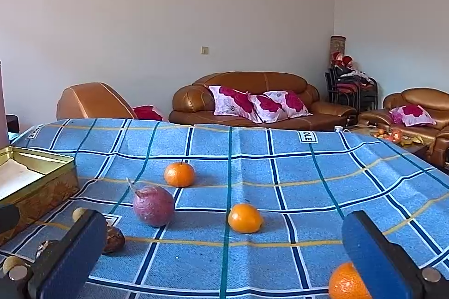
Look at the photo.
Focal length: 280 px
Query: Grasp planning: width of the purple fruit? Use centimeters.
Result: 5.0
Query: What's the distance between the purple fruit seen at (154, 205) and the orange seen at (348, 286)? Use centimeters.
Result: 22.3
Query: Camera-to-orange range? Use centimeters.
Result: 18.9
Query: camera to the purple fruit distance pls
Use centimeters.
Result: 31.3
